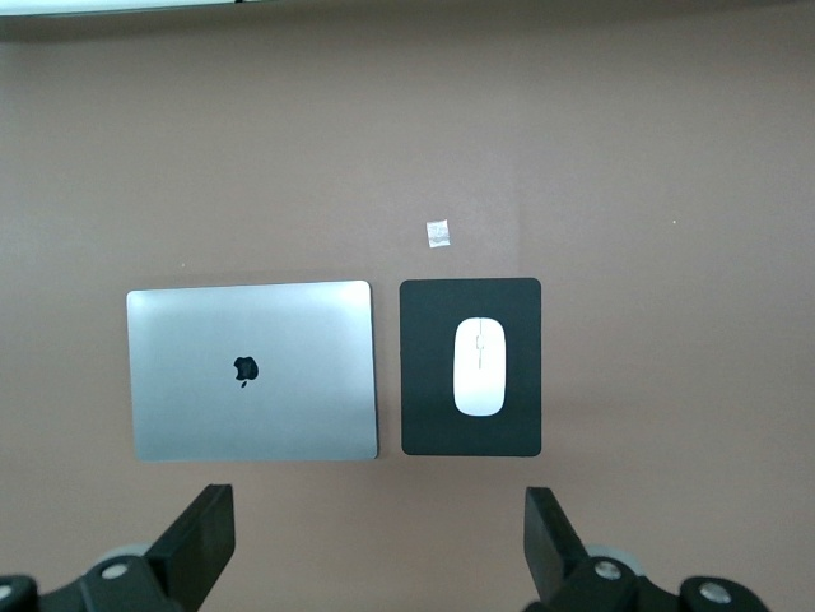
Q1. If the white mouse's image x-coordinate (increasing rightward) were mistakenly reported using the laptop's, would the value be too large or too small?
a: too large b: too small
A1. b

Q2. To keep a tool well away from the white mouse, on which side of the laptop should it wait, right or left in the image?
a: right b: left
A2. b

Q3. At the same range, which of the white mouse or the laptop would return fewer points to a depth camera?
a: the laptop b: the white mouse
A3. b

